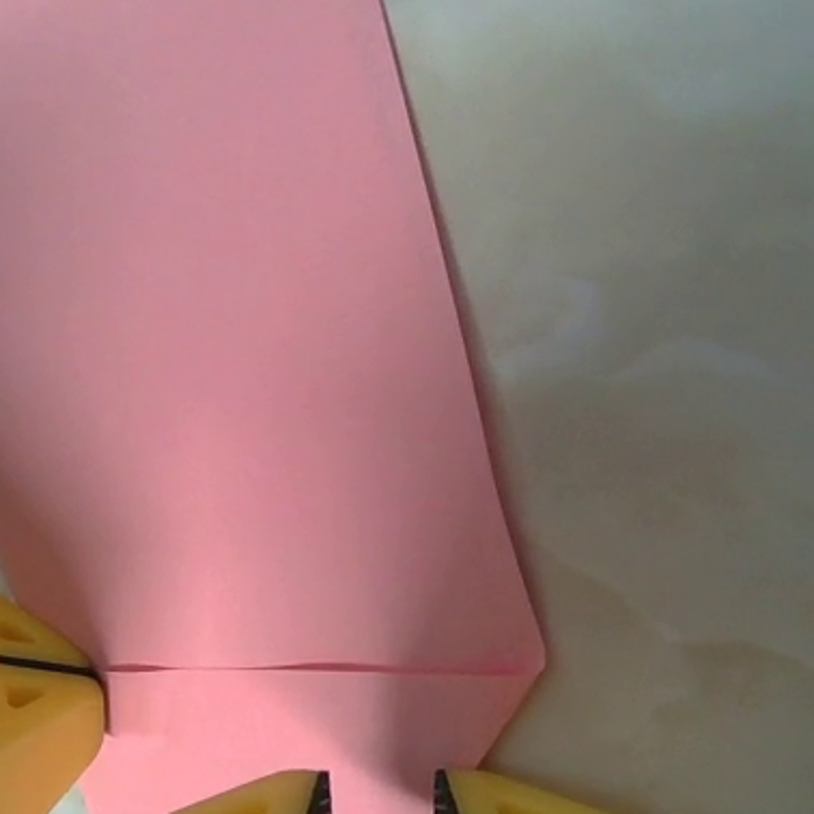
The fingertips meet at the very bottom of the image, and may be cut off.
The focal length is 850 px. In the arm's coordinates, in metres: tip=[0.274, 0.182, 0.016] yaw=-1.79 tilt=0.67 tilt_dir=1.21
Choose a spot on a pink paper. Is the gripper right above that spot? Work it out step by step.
Pink paper: pixel (123, 190)
Where the gripper would land: (423, 777)
Offset right in the picture ≈ -0.042 m
Offset up in the picture ≈ 0.064 m
Picture right, in the arm's axes = (cos(yaw), sin(yaw)) = (cos(-1.79), sin(-1.79)) = (-0.217, -0.976)
Picture up, in the arm's axes = (-sin(yaw), cos(yaw)) = (0.976, -0.217)
Move = offset right × picture right + offset up × picture up = -0.042 × (-0.217, -0.976) + 0.064 × (0.976, -0.217) = (0.072, 0.027) m
Target = tip + move = (0.274, 0.182) + (0.072, 0.027) = (0.346, 0.209) m
Length of the move = √(0.072² + 0.027²) = 0.077 m
Lined up (within 0.02 m)? 0.077 ≥ 0.02, so no
